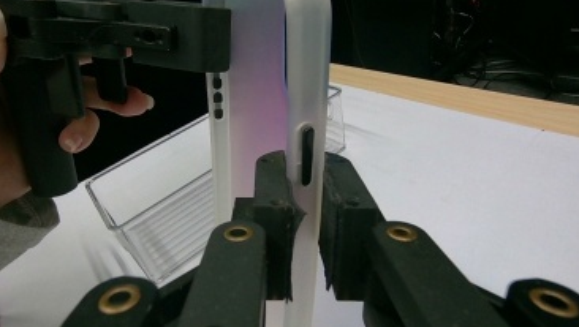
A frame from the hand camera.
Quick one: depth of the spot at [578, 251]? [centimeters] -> About 24.7 cm.
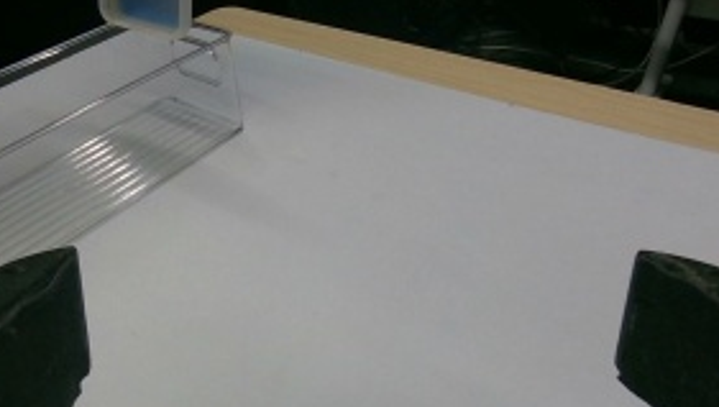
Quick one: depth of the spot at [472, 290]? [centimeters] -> About 28.0 cm.
